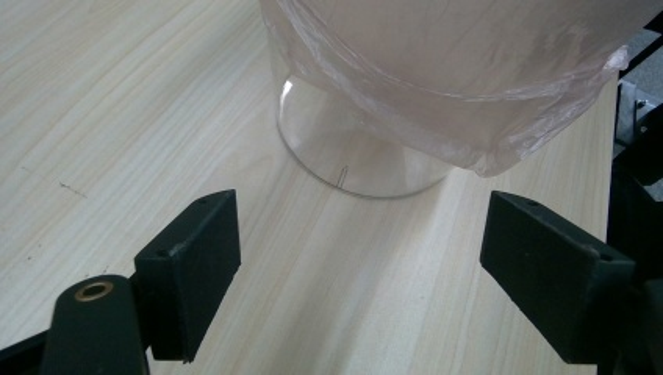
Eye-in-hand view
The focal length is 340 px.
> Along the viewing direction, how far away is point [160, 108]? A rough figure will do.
23 centimetres
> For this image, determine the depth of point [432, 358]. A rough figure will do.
19 centimetres
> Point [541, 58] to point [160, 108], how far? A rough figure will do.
23 centimetres
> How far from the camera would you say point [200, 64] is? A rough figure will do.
25 centimetres
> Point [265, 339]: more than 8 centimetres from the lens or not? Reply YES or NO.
YES
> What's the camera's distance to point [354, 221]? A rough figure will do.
22 centimetres
